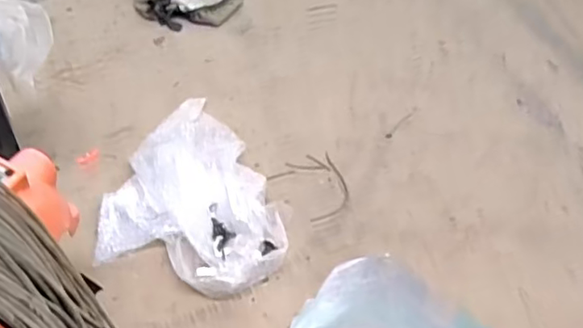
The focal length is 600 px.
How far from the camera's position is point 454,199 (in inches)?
46.09

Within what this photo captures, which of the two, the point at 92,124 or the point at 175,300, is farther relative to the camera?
the point at 92,124

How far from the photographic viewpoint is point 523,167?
123.5 centimetres

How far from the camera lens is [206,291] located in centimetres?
96.2

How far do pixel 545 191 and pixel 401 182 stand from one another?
25.3 cm

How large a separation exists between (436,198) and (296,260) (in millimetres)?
308

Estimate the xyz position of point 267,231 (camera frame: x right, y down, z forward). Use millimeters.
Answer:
(-46, 122, 1078)

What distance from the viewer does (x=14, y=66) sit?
0.984m

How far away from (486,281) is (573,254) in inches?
6.51

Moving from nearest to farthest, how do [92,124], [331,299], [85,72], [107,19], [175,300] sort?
[331,299], [175,300], [92,124], [85,72], [107,19]

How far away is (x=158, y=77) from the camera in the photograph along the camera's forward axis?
4.860ft

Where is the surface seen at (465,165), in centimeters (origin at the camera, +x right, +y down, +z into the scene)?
(33.3, 0.6, 124.2)

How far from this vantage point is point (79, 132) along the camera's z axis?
1312 mm

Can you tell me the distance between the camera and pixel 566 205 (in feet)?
3.822

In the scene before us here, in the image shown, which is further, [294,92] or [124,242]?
[294,92]

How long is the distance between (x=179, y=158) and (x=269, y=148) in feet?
0.708

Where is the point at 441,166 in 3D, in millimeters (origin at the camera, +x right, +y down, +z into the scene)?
(287, 9, 1236)

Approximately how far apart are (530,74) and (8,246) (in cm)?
138.9

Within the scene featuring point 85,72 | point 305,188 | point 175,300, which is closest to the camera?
point 175,300

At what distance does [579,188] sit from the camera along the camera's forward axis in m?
1.205

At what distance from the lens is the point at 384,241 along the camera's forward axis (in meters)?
1.089

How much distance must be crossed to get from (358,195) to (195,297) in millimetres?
383

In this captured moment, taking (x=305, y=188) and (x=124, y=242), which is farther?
(x=305, y=188)
